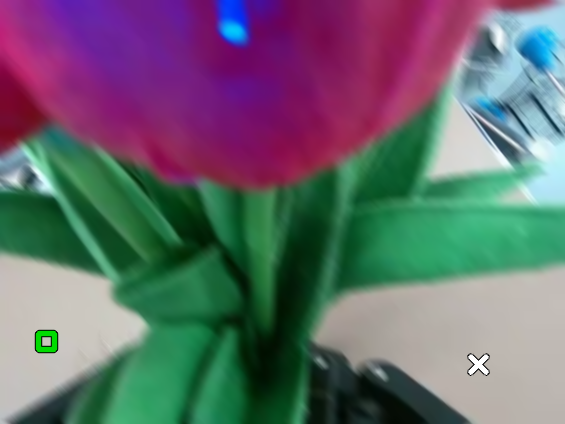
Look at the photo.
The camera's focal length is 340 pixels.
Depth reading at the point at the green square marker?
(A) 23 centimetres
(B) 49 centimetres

B

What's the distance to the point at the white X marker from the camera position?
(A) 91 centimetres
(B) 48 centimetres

B

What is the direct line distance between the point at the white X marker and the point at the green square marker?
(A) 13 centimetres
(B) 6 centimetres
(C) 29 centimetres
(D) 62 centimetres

D

